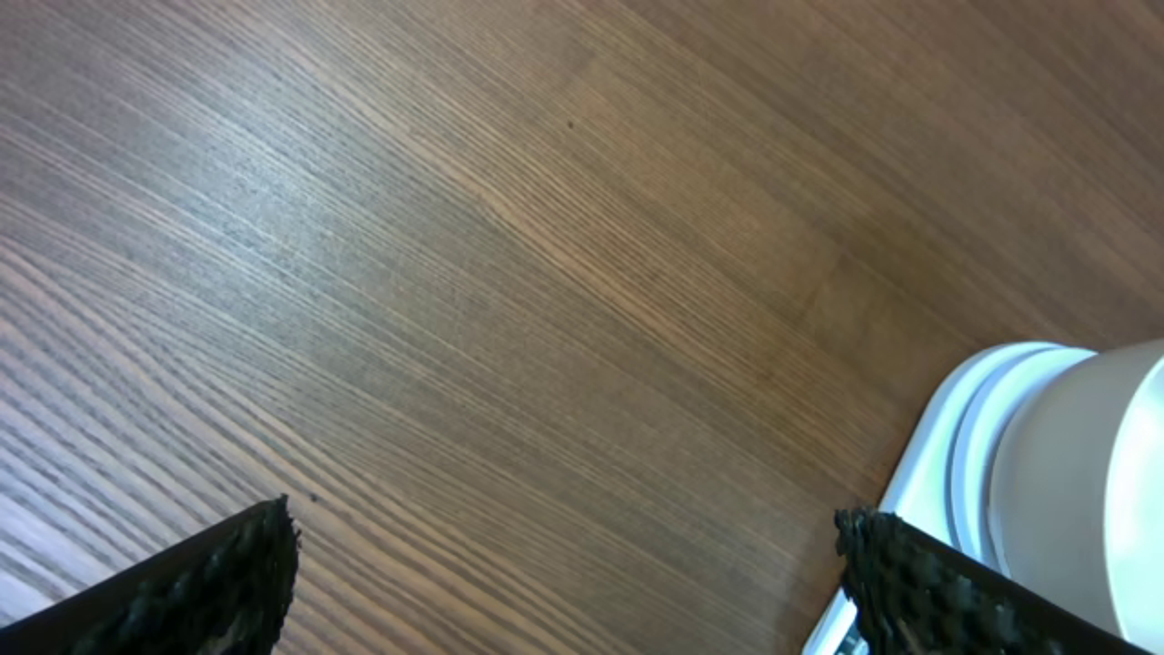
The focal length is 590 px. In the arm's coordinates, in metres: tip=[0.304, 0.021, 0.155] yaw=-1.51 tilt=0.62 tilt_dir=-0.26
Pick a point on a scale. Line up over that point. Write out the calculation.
Scale: pixel (932, 495)
Going straight down, the gripper lands at: (493, 452)
Error right in the image ≈ 0.208 m
Error up in the image ≈ -0.021 m
Image right, in the arm's axes = (cos(yaw), sin(yaw)) = (cos(-1.51), sin(-1.51)) = (0.061, -0.998)
Image up, in the arm's axes = (-sin(yaw), cos(yaw)) = (0.998, 0.061)
Move = error right × image right + error up × image up = 0.208 × (0.061, -0.998) + (-0.021) × (0.998, 0.061) = (-0.008, -0.209) m
Goal = tip + move = (0.304, 0.021) + (-0.008, -0.209) = (0.296, -0.188) m
Distance to move = √((-0.008)² + (-0.209)²) = 0.209 m
Lined up already (within 0.02 m)? 0.209 ≥ 0.02, so no
